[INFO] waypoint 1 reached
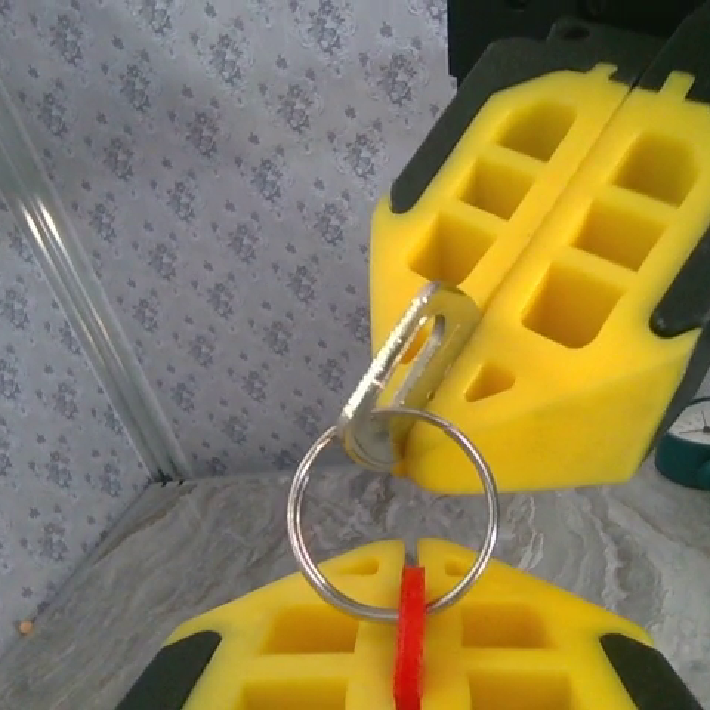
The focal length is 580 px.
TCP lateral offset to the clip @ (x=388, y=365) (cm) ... left 0.3
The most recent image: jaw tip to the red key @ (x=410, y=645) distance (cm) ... 3.3
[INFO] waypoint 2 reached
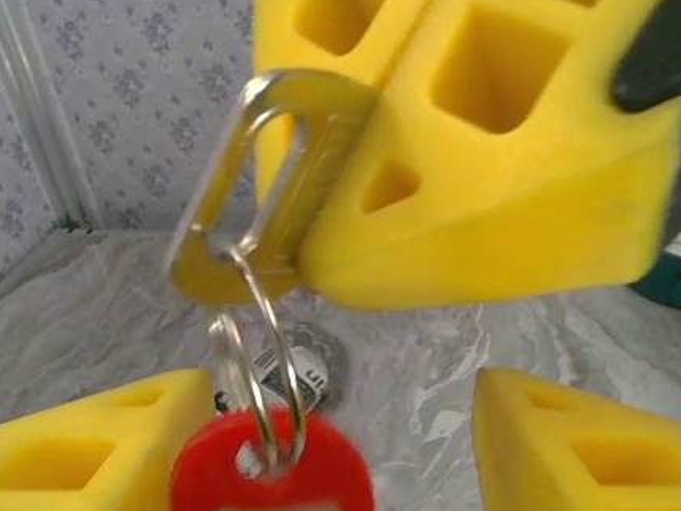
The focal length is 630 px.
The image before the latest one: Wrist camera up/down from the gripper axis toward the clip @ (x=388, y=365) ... up
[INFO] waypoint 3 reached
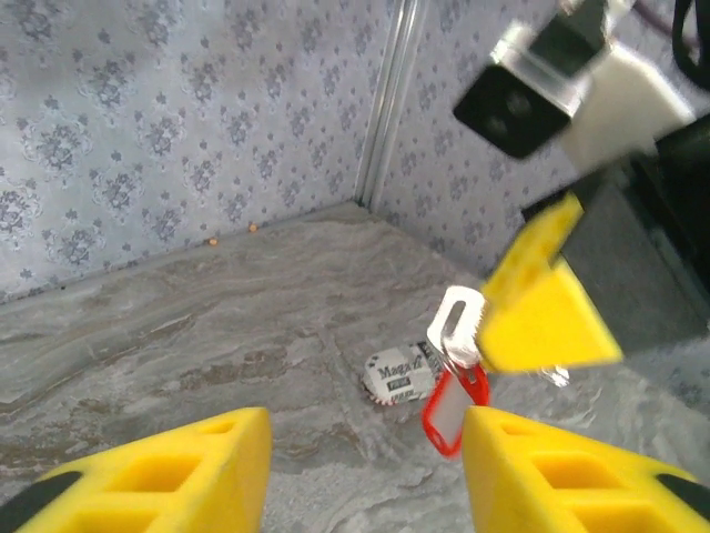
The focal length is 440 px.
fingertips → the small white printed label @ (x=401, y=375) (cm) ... 38.7
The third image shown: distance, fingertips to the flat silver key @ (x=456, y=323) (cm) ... 6.4
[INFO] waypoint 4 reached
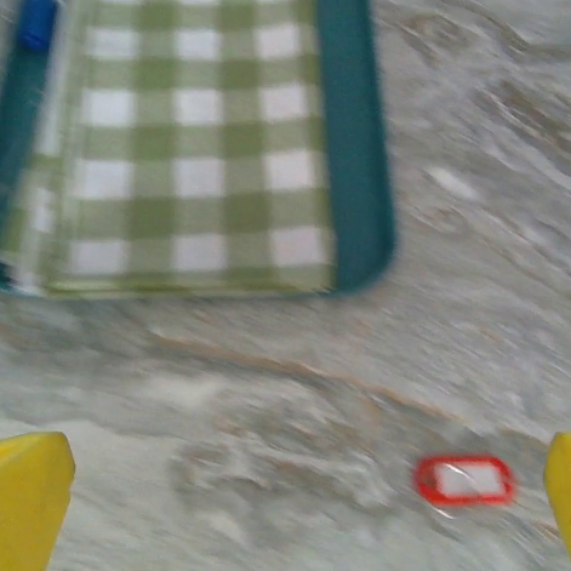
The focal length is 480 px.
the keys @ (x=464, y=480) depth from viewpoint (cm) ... 22.9
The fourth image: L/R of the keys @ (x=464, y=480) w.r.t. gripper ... right
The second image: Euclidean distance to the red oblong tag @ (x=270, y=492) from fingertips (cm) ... 2.8
